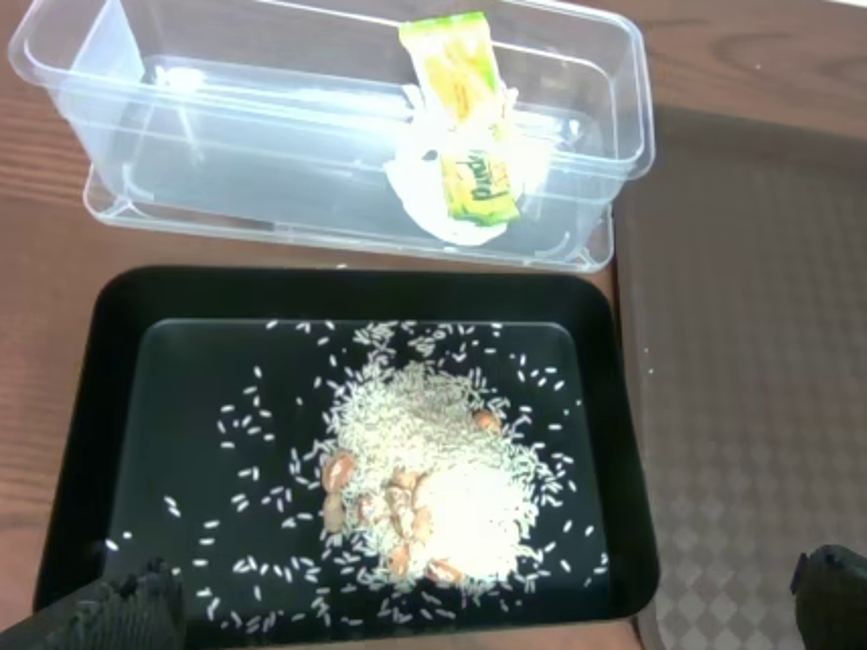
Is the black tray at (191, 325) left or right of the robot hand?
Left.
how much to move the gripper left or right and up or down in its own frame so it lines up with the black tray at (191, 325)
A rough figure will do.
16 cm to the left, 8 cm down.
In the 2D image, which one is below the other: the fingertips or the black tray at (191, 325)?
The fingertips.
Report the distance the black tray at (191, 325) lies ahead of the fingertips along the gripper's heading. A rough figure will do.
Around 27 cm.
